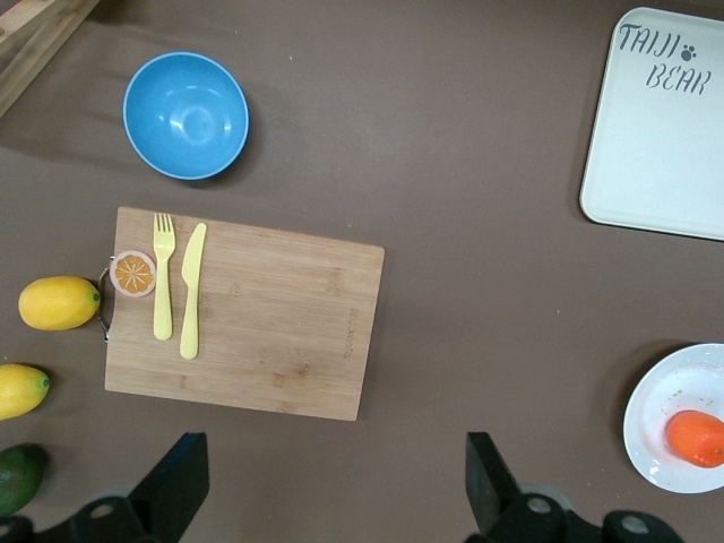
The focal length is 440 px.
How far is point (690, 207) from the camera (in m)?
0.585
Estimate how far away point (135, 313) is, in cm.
54.7
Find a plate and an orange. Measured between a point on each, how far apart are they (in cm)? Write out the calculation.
Plate: at (661, 412), depth ≈ 62.8 cm
Orange: at (695, 438), depth ≈ 59.2 cm
Offset in the image plane ≈ 3.2 cm
Depth offset = 62.8 - 59.2 = 3.6 cm
Straight-line distance = sqrt(offset in the image plane^2 + depth offset^2) = sqrt(3.2^2 + 3.6^2) = 4.8 cm
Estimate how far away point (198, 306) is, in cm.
55.0
